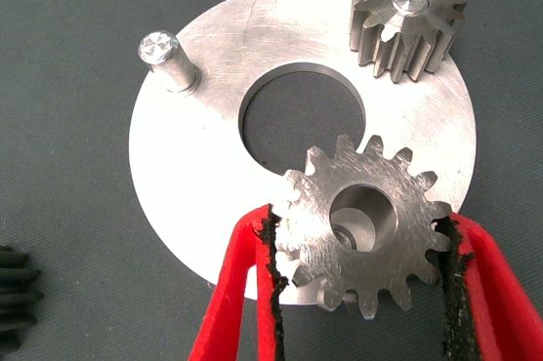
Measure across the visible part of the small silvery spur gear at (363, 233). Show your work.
Actual span ~ 3.5 cm
Edge pixels: (363, 152), (363, 316)
Span in pixels = 316 - 152 = 164 px
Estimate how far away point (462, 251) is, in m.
0.077
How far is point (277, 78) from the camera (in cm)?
15.7
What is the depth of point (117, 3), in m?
0.172
